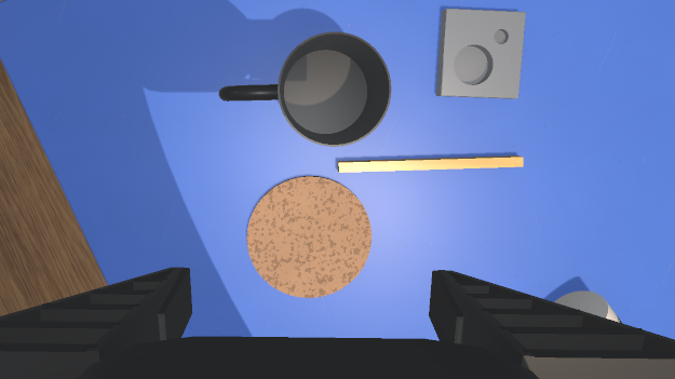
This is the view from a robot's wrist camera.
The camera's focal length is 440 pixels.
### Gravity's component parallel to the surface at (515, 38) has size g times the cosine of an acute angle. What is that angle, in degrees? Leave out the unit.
90

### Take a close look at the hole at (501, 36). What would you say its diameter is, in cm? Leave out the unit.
1.2

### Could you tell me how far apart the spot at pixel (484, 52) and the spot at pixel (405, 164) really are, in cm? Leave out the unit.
10.9

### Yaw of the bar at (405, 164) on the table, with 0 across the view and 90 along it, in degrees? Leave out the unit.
1

